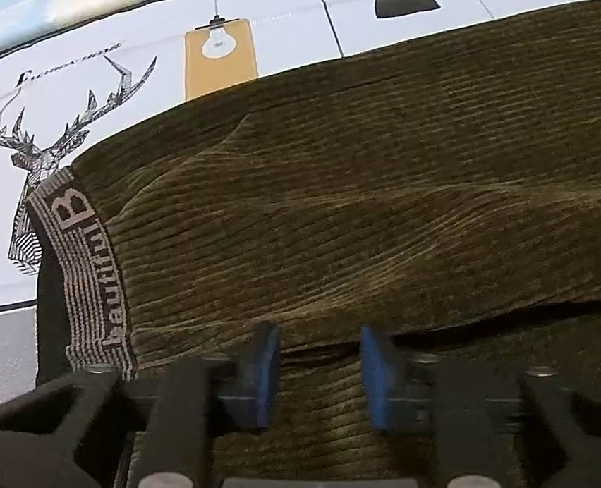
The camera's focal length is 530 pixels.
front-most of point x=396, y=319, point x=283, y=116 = point x=396, y=319
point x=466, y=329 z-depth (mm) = 244
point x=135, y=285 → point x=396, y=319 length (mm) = 152
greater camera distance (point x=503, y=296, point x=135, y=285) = point x=135, y=285
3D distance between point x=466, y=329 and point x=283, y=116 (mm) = 190
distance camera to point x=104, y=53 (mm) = 449
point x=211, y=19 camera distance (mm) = 448
